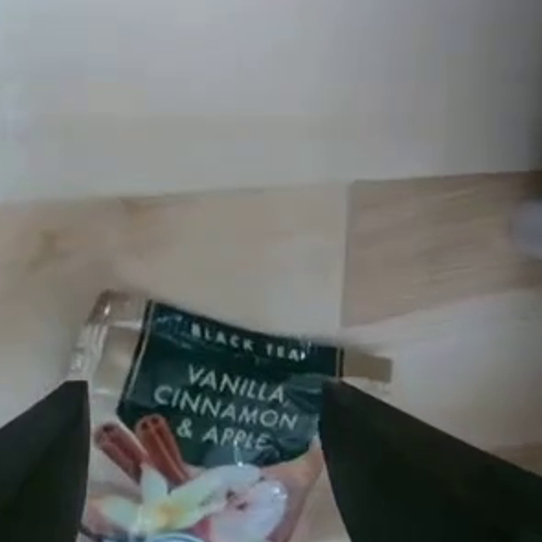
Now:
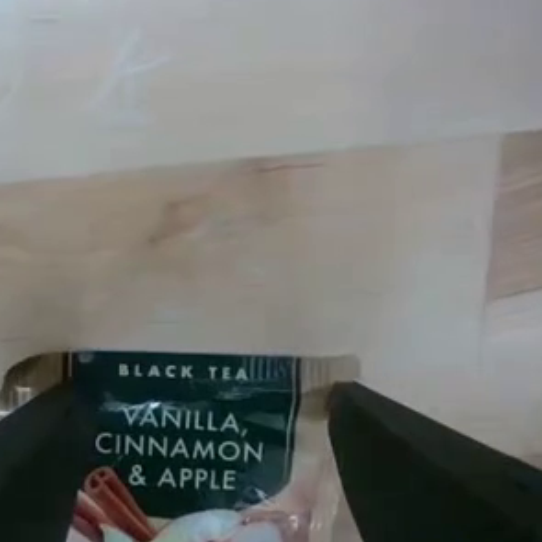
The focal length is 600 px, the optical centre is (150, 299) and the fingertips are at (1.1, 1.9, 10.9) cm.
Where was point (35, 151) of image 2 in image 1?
out of view
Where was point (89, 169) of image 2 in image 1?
out of view
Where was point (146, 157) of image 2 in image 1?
[26, 191]
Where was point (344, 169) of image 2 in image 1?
[210, 207]
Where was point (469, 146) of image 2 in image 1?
[322, 191]
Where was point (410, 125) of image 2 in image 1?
[270, 172]
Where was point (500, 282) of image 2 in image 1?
[354, 310]
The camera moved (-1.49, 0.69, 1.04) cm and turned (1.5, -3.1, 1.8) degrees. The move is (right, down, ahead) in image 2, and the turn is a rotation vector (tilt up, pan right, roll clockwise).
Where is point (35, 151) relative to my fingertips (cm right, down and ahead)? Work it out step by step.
Match in image 1: out of view, so can't triangulate
Depth ≈ 8.9 cm
Right of the camera = (x - centre x) × depth / focal length = (35 - 150) × 8.9 / 600 = -1.7 cm
Down from the camera = (y - centre y) × depth / focal length = (151 - 299) × 8.9 / 600 = -2.2 cm
From the fingertips = (right, down, depth) - fingertips = (-1.7, -2.2, 8.9) - (1.1, 1.9, 10.9) = (-2.8, -4.1, -2.0) cm
Between the fingers? no
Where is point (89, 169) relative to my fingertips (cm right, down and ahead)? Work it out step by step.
Match in image 1: out of view, so can't triangulate
Depth ≈ 9.0 cm
Right of the camera = (x - centre x) × depth / focal length = (89 - 150) × 9.0 / 600 = -0.9 cm
Down from the camera = (y - centre y) × depth / focal length = (169 - 299) × 9.0 / 600 = -1.9 cm
From the fingertips = (right, down, depth) - fingertips = (-0.9, -1.9, 9.0) - (1.1, 1.9, 10.9) = (-2.0, -3.8, -1.9) cm
Between the fingers? no
